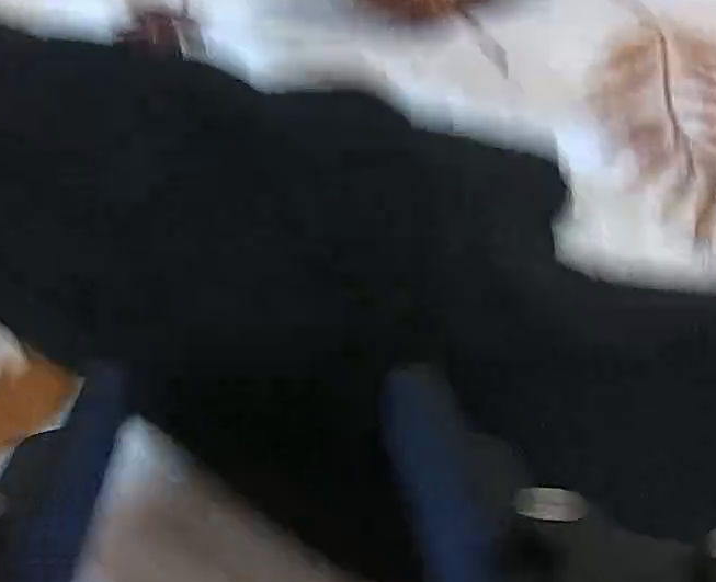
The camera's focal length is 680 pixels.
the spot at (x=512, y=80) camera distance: 30.0 centimeters
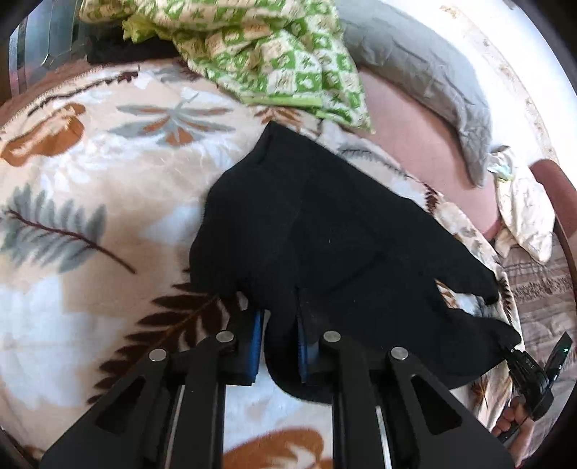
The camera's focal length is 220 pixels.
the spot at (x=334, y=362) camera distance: 6.8 centimeters
